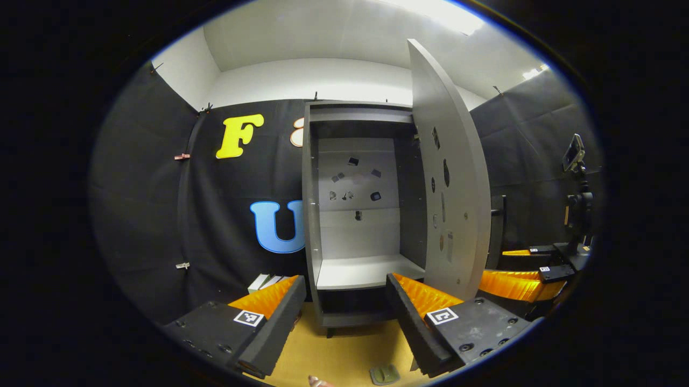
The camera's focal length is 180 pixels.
Question: Can you tell how far the spot at pixel (281, 194) is from the camera? Answer in cm. Roughly is fine. Number only.
Answer: 79

Question: Does this frame include the open cabinet?
Answer: Yep.

